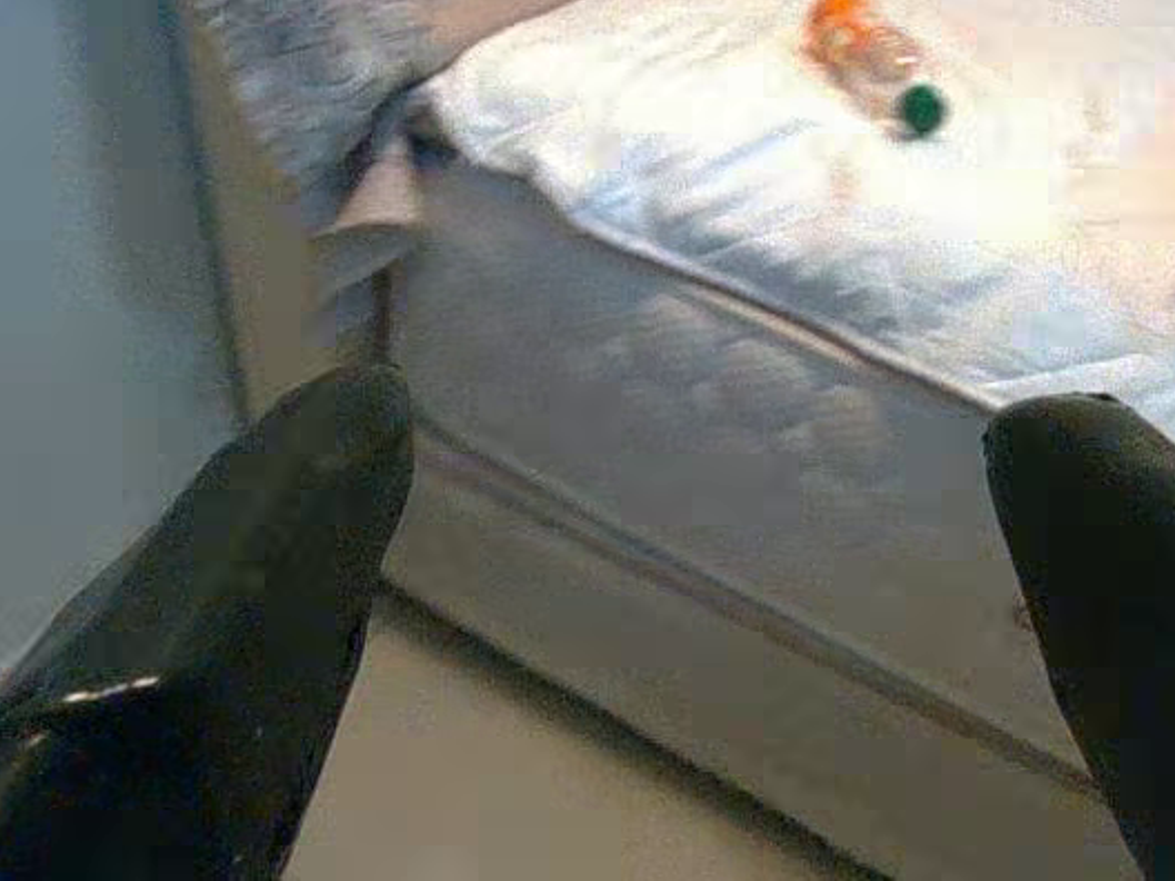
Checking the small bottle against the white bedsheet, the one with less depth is the white bedsheet.
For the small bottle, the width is 5.8 cm.
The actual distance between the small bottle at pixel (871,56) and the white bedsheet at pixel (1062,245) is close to 20.5 cm.
